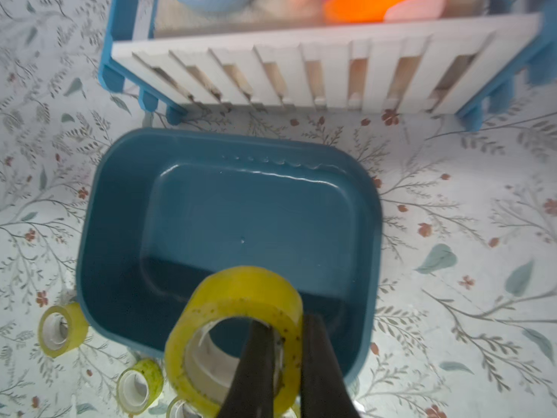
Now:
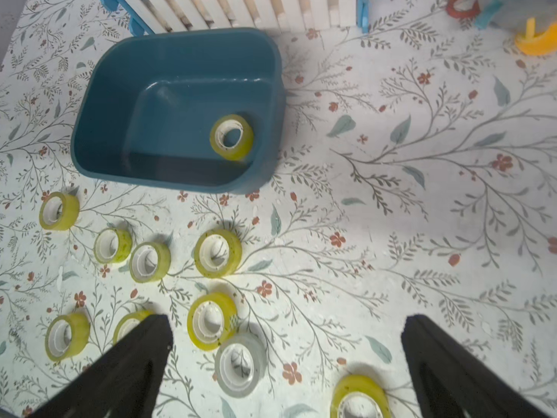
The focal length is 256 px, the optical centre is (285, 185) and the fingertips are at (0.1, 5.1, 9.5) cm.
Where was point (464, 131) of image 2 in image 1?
out of view
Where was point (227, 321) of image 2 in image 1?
out of view
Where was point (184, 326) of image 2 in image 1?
out of view
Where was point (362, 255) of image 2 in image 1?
out of view
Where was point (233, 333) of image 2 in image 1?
out of view
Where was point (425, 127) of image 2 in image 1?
[554, 278]
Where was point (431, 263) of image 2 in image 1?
out of view
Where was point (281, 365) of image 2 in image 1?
out of view
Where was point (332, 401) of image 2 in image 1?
out of view
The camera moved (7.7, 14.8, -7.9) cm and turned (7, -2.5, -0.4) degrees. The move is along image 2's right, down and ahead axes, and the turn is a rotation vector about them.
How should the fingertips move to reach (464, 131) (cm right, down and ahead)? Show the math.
Match in image 1: out of view, so can't triangulate
Depth by eye ≈ 24.9 cm
Right of the camera ≈ 17.4 cm
Down from the camera ≈ -4.9 cm
Offset = (right, down, depth) − fingertips = (17.4, -4.9, 24.9) − (0.1, 5.1, 9.5) = (17.3, -10.0, 15.4) cm
Between the fingers? no
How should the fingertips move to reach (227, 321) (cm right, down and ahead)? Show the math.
Match in image 1: out of view, so can't triangulate
Depth by eye ≈ 25.0 cm
Right of the camera ≈ -5.7 cm
Down from the camera ≈ 12.4 cm
Offset = (right, down, depth) − fingertips = (-5.7, 12.4, 25.0) − (0.1, 5.1, 9.5) = (-5.8, 7.3, 15.5) cm
Between the fingers? no
